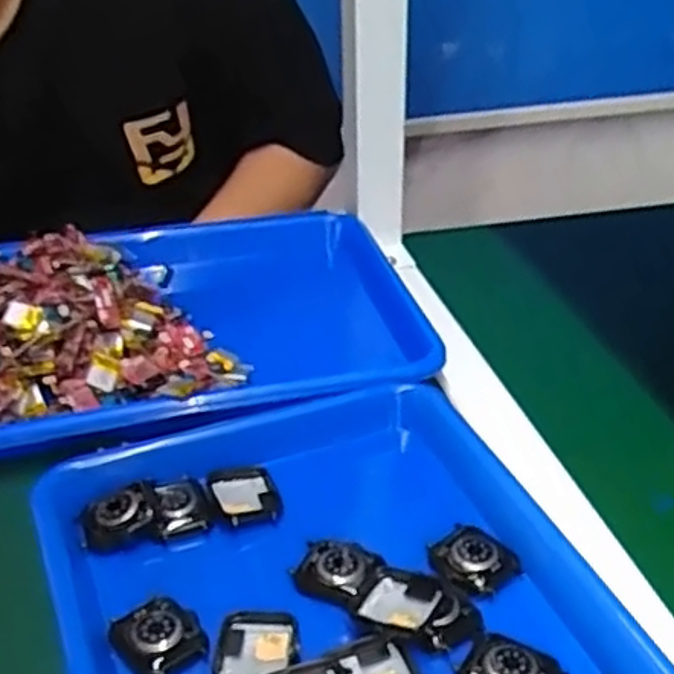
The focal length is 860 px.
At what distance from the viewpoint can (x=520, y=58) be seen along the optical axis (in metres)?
1.285

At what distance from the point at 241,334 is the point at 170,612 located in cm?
38.4

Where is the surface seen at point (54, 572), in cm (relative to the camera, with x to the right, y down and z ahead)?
(-15.3, 13.0, 46.4)

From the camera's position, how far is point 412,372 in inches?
21.99

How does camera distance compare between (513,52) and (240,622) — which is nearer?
(240,622)

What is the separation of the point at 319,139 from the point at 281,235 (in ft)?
0.704

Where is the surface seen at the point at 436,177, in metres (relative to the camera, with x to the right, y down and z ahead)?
(0.171, -0.251, 1.507)

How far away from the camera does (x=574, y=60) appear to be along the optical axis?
4.289 feet

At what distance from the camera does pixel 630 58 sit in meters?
1.321

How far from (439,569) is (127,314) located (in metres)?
0.268

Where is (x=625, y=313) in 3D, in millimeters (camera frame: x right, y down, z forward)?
(295, -20, 876)

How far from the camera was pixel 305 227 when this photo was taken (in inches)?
29.56

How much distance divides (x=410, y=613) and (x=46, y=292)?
35.8 cm

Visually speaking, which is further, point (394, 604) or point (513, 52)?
point (513, 52)

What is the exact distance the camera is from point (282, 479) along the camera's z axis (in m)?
0.515

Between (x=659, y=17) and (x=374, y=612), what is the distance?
1111 mm

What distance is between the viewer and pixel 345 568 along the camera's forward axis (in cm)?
43.4

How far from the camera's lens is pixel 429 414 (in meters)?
0.537

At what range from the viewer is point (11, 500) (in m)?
0.522

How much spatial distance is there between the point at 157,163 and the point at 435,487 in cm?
49.8
